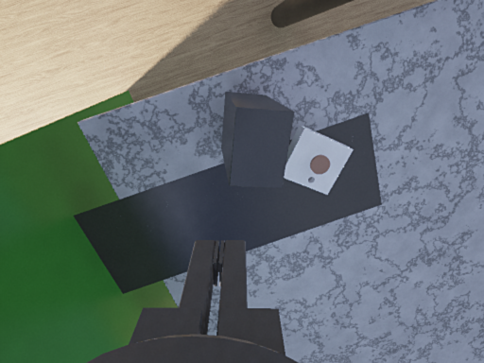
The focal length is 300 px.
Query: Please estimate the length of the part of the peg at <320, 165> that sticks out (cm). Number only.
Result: 0.7
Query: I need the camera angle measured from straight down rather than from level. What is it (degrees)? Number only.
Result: 23
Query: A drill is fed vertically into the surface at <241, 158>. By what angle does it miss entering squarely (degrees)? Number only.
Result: 0
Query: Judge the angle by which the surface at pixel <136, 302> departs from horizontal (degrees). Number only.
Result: 90
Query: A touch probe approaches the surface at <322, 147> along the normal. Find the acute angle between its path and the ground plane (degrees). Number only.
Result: 90
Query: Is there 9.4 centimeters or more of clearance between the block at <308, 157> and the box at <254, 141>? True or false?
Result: false
